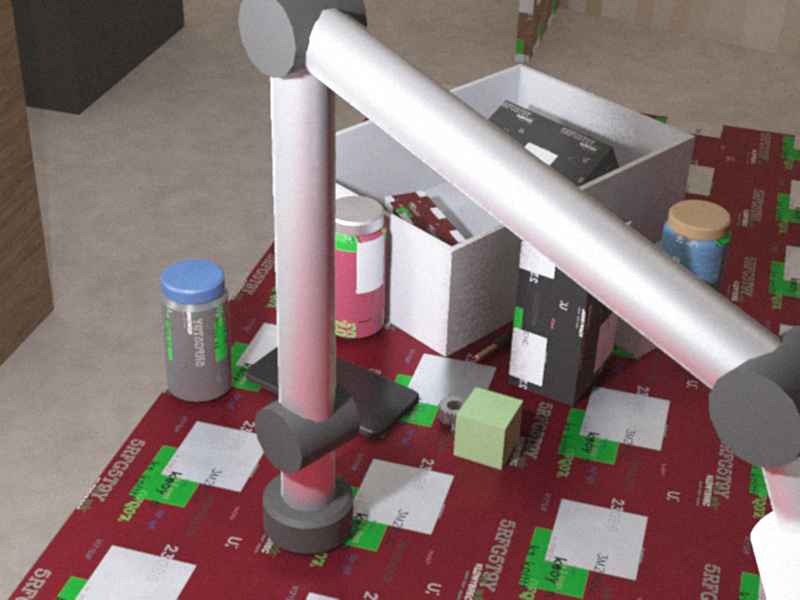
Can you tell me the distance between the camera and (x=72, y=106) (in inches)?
139.23

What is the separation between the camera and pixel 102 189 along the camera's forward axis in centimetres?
320.0

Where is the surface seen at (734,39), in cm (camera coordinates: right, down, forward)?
(106.1, -82.6, 411.2)

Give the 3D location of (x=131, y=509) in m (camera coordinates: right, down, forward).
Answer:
(-0.223, 0.174, 1.077)

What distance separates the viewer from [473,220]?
58.82 inches

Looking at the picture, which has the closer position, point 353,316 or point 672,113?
point 353,316

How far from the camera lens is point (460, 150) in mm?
752

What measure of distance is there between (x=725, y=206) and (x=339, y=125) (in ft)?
6.90

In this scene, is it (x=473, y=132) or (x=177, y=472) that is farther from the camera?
(x=177, y=472)

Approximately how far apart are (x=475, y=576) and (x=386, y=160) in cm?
59.5

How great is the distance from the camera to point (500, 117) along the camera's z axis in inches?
58.21

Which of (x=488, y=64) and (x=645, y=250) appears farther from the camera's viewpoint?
(x=488, y=64)

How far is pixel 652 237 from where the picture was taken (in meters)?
1.46

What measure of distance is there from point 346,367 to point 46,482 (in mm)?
1229

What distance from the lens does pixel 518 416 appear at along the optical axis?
1143 millimetres

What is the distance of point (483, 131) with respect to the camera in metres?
0.75

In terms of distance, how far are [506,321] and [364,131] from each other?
27.8 centimetres

